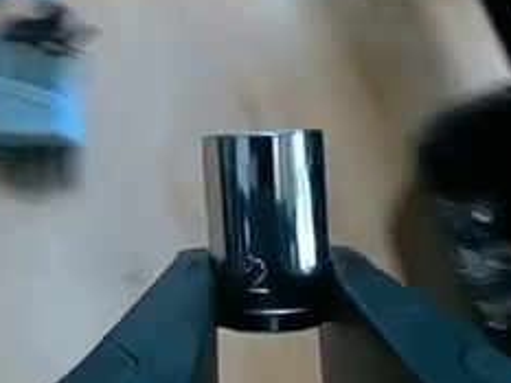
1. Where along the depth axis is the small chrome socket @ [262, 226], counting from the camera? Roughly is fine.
10 cm
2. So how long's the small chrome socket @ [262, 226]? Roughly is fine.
3 cm
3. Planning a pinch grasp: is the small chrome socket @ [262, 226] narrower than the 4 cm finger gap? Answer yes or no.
yes
